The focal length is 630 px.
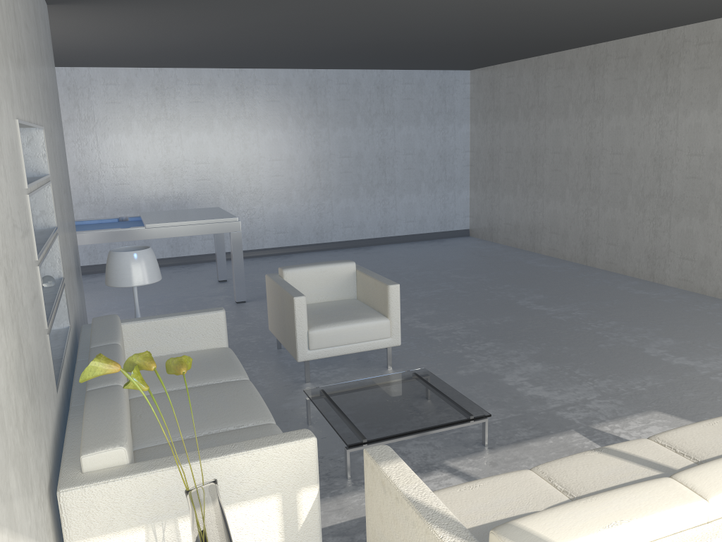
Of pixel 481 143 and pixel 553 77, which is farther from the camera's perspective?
pixel 481 143

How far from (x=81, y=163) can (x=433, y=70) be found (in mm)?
4982

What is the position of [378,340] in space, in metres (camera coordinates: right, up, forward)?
(0.12, -0.47, 4.26)

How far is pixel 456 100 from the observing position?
934cm

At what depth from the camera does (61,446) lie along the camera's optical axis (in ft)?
7.53

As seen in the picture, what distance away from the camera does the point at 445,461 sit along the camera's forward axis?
122 inches

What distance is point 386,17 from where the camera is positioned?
4959 millimetres

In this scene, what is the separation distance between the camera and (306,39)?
19.4 feet

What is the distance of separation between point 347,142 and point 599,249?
146 inches

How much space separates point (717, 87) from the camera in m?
5.61

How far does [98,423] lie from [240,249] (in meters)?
4.07

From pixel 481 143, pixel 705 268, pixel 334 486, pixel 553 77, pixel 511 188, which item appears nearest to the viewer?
pixel 334 486

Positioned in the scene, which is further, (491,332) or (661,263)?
(661,263)

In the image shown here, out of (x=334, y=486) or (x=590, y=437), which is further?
(x=590, y=437)

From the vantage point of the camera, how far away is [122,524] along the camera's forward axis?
1.92 m

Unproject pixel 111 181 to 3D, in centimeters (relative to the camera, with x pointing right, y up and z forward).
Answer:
(-311, 111, 779)

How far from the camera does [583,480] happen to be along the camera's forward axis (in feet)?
7.17

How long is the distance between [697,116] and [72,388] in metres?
5.74

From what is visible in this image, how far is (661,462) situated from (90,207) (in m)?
7.21

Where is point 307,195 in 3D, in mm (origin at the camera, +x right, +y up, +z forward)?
(-746, 1052, 8758)

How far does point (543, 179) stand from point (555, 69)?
1340 millimetres

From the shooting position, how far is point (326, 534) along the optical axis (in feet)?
8.35

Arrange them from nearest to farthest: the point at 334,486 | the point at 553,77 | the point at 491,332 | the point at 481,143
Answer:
1. the point at 334,486
2. the point at 491,332
3. the point at 553,77
4. the point at 481,143
